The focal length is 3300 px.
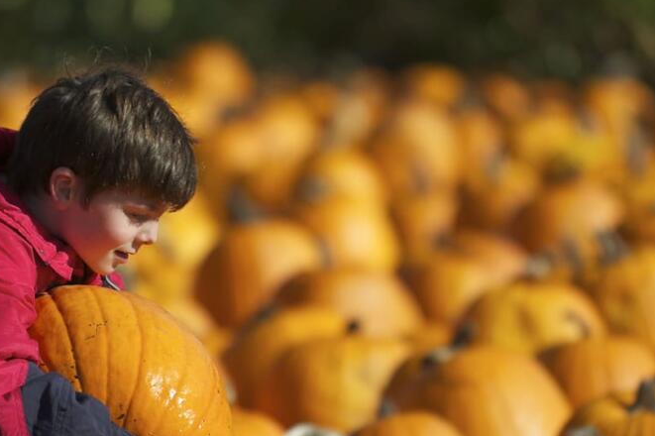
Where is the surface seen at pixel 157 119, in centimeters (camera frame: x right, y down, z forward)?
(-30, -18, 588)

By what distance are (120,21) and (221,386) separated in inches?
787

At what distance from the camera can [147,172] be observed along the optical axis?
229 inches

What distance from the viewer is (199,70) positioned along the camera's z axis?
2207 centimetres

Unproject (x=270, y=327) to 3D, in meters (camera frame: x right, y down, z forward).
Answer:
(-0.20, 0.37, 11.30)

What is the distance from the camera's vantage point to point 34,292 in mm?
5854

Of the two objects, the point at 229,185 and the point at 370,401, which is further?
the point at 229,185

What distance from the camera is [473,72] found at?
79.1ft

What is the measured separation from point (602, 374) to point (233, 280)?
11.7 ft

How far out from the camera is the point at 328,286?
12505 millimetres

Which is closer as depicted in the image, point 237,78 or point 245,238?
point 245,238

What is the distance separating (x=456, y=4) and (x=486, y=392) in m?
14.5

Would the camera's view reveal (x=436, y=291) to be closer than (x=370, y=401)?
No

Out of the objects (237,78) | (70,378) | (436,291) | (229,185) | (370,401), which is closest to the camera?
(70,378)

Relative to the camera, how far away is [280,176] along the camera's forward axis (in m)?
16.9

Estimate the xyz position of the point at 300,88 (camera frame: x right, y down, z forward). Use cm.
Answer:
(-18, -88, 2238)

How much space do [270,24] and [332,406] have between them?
53.6 ft

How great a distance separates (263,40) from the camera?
26824 mm

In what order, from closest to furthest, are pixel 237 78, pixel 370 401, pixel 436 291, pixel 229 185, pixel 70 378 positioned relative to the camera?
pixel 70 378
pixel 370 401
pixel 436 291
pixel 229 185
pixel 237 78

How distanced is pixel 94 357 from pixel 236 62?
17.2 metres

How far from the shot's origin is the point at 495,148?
17618mm

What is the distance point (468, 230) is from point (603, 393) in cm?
544

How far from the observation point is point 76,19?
26.4 meters
